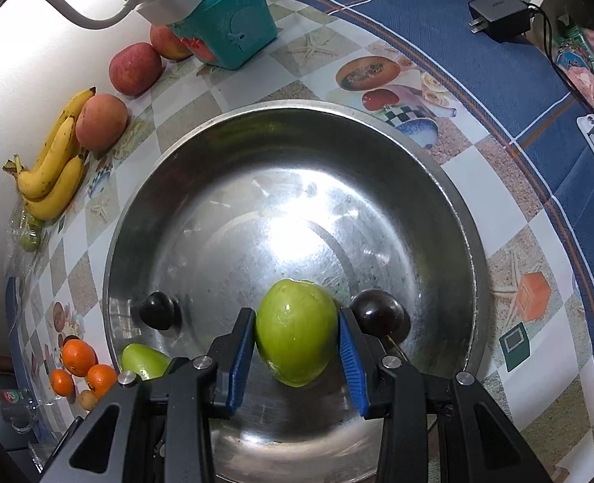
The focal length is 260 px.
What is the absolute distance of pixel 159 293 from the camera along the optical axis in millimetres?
151

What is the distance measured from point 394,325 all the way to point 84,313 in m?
0.291

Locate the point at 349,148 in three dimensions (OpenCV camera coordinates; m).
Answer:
(0.029, -0.051, 0.131)

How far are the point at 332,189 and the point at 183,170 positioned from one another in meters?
0.102

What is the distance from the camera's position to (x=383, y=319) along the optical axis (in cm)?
11.0

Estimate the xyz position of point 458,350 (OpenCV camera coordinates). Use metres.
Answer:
(0.073, 0.048, 0.089)

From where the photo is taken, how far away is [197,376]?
0.068m

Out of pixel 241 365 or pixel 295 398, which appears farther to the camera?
pixel 295 398

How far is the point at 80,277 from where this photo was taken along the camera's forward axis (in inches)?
8.09

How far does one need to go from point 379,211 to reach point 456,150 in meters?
0.070

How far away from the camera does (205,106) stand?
0.648ft

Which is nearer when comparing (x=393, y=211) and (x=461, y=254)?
(x=461, y=254)

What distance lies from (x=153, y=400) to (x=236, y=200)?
0.131m

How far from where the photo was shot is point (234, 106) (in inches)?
7.34

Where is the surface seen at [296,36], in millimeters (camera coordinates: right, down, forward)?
(0, -203, 192)

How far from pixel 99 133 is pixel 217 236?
21.2cm

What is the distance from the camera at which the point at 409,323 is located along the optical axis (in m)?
0.121

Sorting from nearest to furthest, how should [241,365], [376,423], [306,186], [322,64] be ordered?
[241,365] < [376,423] < [306,186] < [322,64]

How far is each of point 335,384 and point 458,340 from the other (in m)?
0.071

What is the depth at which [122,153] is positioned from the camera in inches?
8.72

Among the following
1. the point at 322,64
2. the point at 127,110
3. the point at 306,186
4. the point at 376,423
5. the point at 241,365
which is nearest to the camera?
the point at 241,365

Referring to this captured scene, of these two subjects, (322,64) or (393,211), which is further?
(322,64)

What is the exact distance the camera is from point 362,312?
113mm
